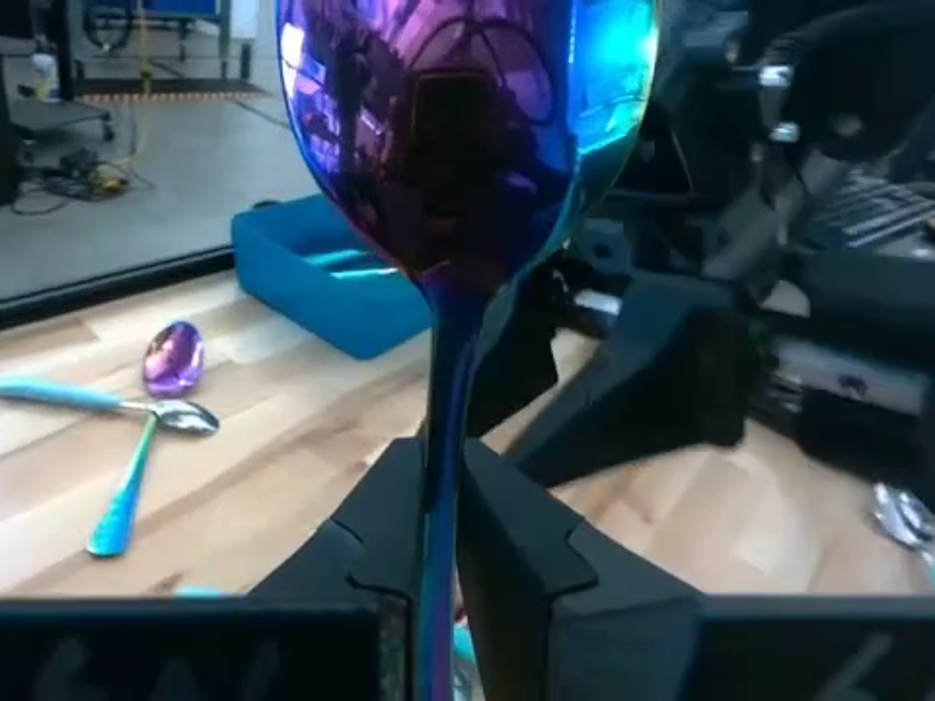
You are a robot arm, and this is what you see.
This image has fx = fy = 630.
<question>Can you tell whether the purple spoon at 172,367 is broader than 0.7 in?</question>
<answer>Yes</answer>
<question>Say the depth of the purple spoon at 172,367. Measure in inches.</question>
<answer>About 18 in</answer>
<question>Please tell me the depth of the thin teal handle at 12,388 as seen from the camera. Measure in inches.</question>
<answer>About 17 in</answer>
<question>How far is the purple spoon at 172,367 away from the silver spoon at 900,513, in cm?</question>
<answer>About 56 cm</answer>
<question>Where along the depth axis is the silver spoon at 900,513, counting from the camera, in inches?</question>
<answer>About 19 in</answer>
